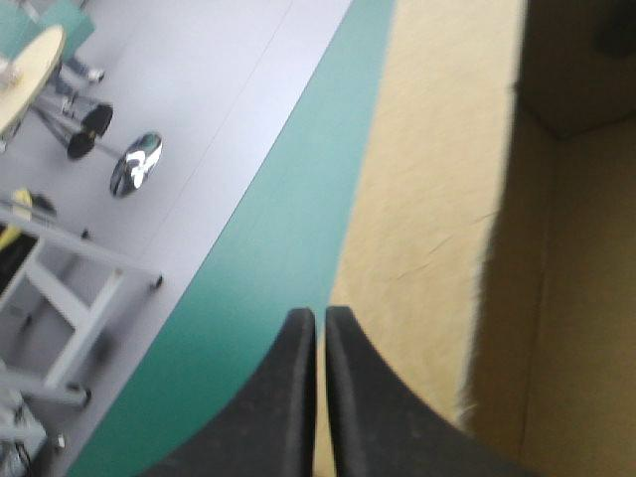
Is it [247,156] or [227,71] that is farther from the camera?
[227,71]

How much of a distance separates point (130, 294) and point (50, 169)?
1772mm

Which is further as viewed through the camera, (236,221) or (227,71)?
(227,71)

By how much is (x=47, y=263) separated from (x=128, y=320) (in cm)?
92.0

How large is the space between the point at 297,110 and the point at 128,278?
169.6 cm

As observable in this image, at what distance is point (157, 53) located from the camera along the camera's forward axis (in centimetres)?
326.7

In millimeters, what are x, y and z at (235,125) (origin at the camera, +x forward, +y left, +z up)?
(2276, 366, 410)

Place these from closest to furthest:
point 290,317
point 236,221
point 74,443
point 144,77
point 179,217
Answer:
point 290,317
point 236,221
point 74,443
point 179,217
point 144,77

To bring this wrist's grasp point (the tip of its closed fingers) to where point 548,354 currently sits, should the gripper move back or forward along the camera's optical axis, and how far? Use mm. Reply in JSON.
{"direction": "forward", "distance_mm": 214}

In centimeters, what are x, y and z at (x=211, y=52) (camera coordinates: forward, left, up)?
(280.1, 58.3, 92.0)

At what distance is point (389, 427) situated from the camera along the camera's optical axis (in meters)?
0.07

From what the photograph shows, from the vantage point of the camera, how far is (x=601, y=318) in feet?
1.06

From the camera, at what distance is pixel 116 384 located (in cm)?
185.3

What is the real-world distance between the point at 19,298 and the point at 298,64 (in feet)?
6.26

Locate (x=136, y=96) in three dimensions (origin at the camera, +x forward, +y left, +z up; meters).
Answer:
(3.126, 1.121, 0.742)

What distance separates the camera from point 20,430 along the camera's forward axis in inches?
67.09

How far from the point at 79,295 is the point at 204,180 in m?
0.80

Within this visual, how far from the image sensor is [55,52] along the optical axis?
2.01 m

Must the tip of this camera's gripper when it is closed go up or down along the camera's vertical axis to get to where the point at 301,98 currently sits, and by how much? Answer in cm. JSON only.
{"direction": "up", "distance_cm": 18.7}

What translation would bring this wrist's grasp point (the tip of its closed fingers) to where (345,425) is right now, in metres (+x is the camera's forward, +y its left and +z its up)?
(-0.049, -0.003, 0.001)

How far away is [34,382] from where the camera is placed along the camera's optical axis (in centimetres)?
176.6

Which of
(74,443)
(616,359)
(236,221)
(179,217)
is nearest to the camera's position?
(616,359)

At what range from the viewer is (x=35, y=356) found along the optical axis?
7.383 feet

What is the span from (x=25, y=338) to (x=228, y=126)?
1.41m

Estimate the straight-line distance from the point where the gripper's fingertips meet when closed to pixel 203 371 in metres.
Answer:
0.46

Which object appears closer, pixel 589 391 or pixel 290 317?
pixel 290 317

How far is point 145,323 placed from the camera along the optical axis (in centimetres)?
194.3
